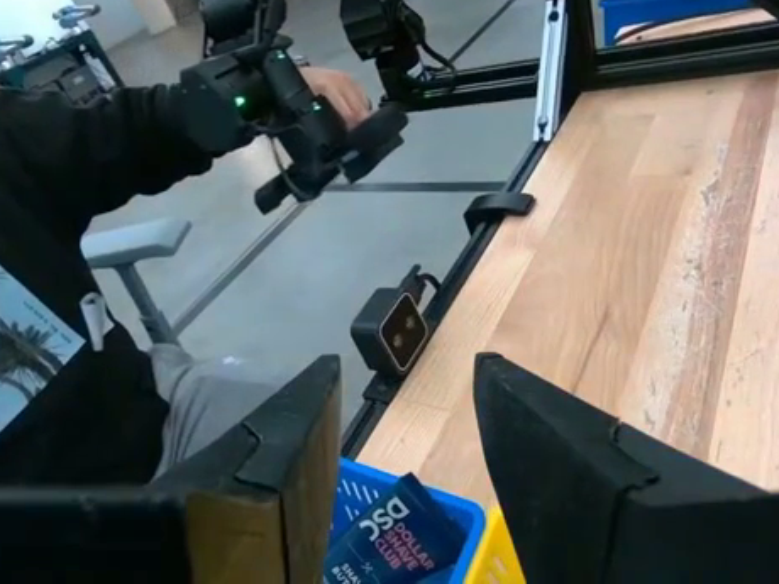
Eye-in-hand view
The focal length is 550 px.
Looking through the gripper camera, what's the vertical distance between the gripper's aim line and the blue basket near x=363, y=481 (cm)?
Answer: To bring the jaws onto the blue basket near x=363, y=481 vertically in the wrist view, the gripper should travel 13.5 cm down.
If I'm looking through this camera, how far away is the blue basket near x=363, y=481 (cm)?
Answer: The estimated depth of the blue basket near x=363, y=481 from the camera is 27.6 cm.
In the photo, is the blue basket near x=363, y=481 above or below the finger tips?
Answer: The blue basket near x=363, y=481 appears below the finger tips in the photo.
